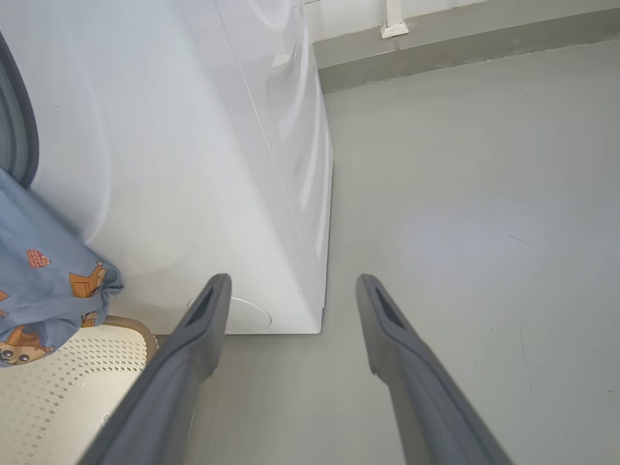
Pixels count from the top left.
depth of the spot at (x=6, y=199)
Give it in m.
About 0.262 meters
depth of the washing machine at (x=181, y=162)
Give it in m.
About 0.217 meters
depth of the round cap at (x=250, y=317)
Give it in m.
About 0.399 meters
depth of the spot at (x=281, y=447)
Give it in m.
About 0.363 meters
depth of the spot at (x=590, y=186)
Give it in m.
About 0.489 meters
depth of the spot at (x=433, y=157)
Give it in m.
About 0.610 meters
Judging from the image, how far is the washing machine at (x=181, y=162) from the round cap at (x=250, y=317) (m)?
About 0.241 meters
